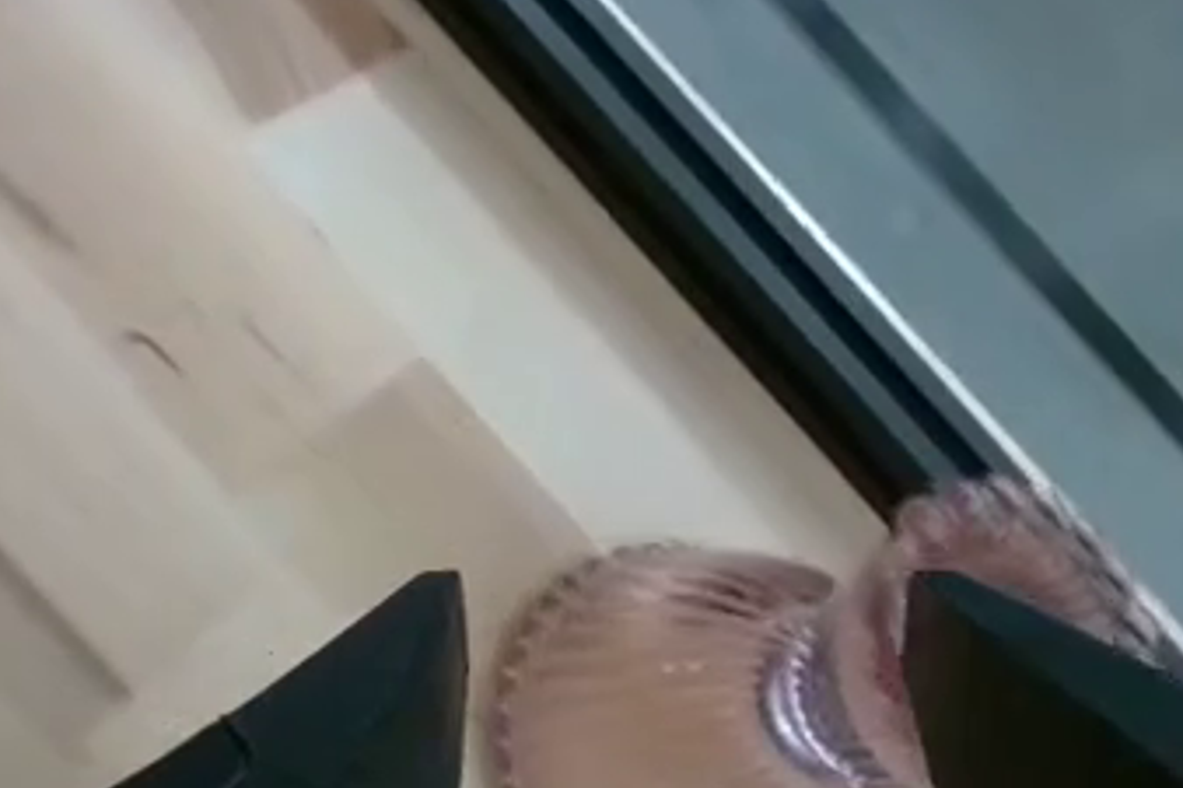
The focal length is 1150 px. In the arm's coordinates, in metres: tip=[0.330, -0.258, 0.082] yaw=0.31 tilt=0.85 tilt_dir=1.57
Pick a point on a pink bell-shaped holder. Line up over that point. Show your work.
Pink bell-shaped holder: pixel (680, 758)
Where the gripper would land: (495, 766)
Error right in the image ~ 0.022 m
Error up in the image ~ -0.002 m
Image right, in the arm's axes = (cos(yaw), sin(yaw)) = (cos(0.31), sin(0.31)) = (0.952, 0.305)
Image up, in the arm's axes = (-sin(yaw), cos(yaw)) = (-0.305, 0.952)
Move = error right * image right + error up * image up = 0.022 * (0.952, 0.305) + (-0.002) * (-0.305, 0.952) = (0.022, 0.005) m
Target = tip + move = (0.330, -0.258) + (0.022, 0.005) = (0.352, -0.253) m
Length of the move = sqrt(0.022**2 + 0.005**2) = 0.023 m
Lined up before moving (within 0.02 m)? 0.023 >= 0.02, so no
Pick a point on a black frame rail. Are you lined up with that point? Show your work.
Black frame rail: pixel (645, 148)
Where the gripper would land: (495, 766)
Error right in the image ~ 0.020 m
Error up in the image ~ 0.113 m
Image right, in the arm's axes = (cos(yaw), sin(yaw)) = (cos(0.31), sin(0.31)) = (0.952, 0.305)
Image up, in the arm's axes = (-sin(yaw), cos(yaw)) = (-0.305, 0.952)
Move = error right * image right + error up * image up = 0.020 * (0.952, 0.305) + 0.113 * (-0.305, 0.952) = (-0.015, 0.114) m
Target = tip + move = (0.330, -0.258) + (-0.015, 0.114) = (0.315, -0.144) m
Length of the move = sqrt((-0.015)**2 + 0.114**2) = 0.115 m
Lined up (within 0.02 m)? 0.115 >= 0.02, so no
